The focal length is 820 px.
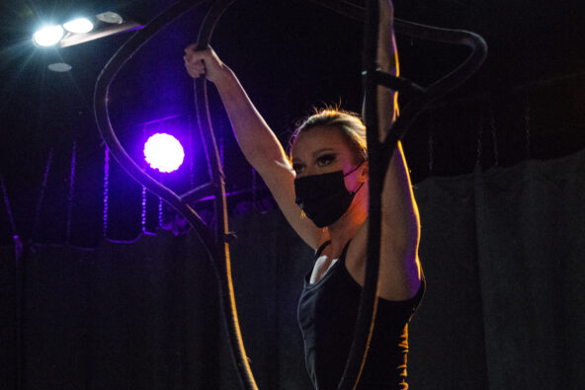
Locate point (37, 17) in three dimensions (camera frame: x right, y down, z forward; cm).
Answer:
(-122, -85, 391)

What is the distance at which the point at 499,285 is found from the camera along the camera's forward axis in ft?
12.1

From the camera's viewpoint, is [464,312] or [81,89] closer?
[464,312]

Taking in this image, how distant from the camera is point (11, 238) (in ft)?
17.6

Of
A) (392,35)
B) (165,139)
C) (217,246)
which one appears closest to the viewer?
(392,35)

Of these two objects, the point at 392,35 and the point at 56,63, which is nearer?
the point at 392,35

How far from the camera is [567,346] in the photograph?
3564 mm

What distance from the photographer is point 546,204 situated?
3.73m

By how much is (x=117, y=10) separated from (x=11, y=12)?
0.50m

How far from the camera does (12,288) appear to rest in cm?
506

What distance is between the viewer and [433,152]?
4198 mm

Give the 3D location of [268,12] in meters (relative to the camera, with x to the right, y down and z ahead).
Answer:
(-0.12, -0.88, 3.97)

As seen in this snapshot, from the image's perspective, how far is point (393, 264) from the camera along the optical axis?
1.71m

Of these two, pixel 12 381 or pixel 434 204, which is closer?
pixel 434 204

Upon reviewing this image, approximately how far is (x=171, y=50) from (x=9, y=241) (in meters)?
1.90

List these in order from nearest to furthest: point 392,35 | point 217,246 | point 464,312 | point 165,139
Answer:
point 392,35
point 217,246
point 464,312
point 165,139

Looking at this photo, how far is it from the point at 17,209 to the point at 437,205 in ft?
9.49

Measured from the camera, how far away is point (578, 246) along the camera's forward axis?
363 cm

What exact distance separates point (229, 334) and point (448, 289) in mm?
2160

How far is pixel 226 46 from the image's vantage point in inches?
170

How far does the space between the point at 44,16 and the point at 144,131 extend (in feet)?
4.41

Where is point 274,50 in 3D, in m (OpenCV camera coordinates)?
(-0.10, -0.76, 4.34)

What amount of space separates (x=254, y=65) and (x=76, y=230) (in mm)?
1684
